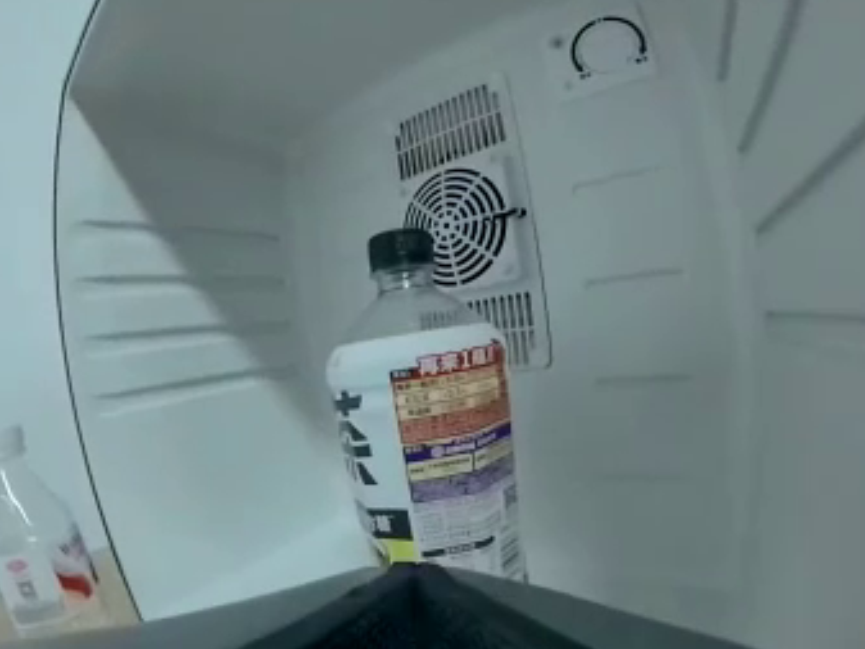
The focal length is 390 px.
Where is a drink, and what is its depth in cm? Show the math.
Pixel: (429, 434)
Endpoints: (335, 415), (509, 400)
Size in the image = √((509 - 335)² + (415 - 400)²) = 175 px
Real size ≈ 7.1 cm
Distance = focal length × real size / size in the image = 390 × 7.1 / 175 = 15.8 cm
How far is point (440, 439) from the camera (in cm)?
14.5
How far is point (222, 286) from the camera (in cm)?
30.2
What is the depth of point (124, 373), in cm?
24.1
